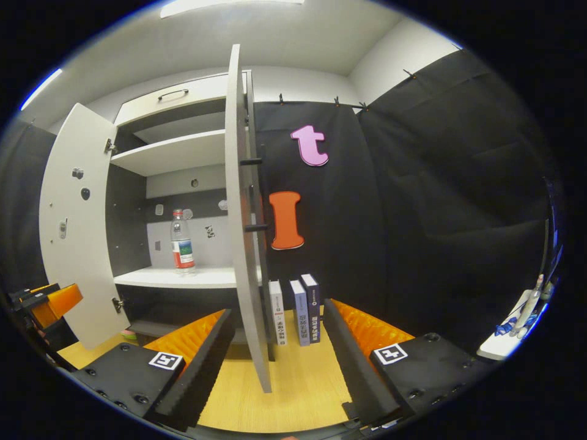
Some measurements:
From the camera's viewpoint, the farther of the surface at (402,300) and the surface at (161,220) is the surface at (402,300).
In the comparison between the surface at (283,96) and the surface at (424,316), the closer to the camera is the surface at (424,316).
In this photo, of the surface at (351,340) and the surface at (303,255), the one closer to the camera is the surface at (351,340).
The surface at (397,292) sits 90.3 centimeters from the camera.
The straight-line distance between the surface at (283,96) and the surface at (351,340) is 146.5 centimeters.
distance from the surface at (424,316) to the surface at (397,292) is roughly 23.8 centimeters
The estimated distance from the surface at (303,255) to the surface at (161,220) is 69.3 centimeters.
